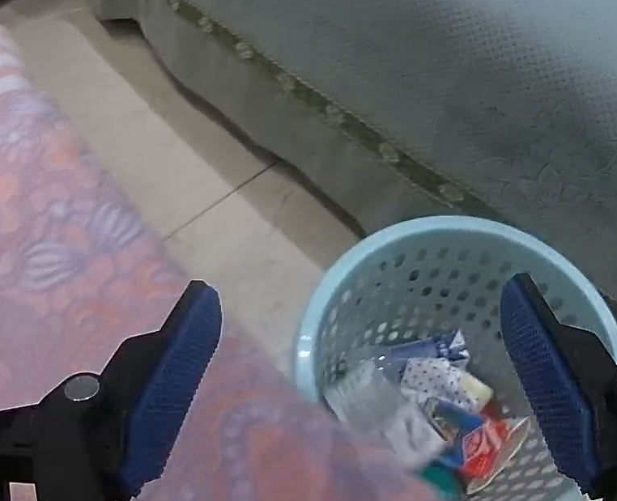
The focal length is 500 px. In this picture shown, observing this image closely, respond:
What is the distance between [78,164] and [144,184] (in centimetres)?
52.0

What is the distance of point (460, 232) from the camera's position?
41.7cm

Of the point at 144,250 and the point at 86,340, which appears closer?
the point at 86,340

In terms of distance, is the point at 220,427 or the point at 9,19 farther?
the point at 9,19

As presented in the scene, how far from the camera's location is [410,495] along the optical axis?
0.566 ft

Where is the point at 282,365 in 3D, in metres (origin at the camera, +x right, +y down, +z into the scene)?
(-0.034, 0.144, 0.612)

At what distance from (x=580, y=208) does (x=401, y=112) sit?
7.91 inches

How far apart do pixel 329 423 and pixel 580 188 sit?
32.1cm

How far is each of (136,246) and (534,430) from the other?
0.428m

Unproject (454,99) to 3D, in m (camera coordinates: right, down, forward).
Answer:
(0.131, -0.133, 0.419)

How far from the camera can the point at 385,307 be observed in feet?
1.617

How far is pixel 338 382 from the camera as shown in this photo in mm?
483

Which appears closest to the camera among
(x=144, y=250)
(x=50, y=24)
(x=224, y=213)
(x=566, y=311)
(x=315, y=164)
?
(x=144, y=250)

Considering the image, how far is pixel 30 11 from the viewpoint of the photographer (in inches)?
37.79

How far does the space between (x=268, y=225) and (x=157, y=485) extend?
0.565 meters

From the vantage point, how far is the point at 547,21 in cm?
33.4

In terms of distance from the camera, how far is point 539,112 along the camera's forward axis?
0.364 metres

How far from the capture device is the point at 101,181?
0.237 meters

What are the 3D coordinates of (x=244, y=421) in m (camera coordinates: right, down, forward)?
(-0.025, 0.064, 0.178)

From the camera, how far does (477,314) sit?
0.495m

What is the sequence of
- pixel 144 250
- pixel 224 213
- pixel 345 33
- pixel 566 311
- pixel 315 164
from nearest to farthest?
pixel 144 250
pixel 566 311
pixel 345 33
pixel 315 164
pixel 224 213

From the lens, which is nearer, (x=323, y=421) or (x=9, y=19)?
(x=323, y=421)

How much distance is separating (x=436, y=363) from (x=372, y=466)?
0.329m
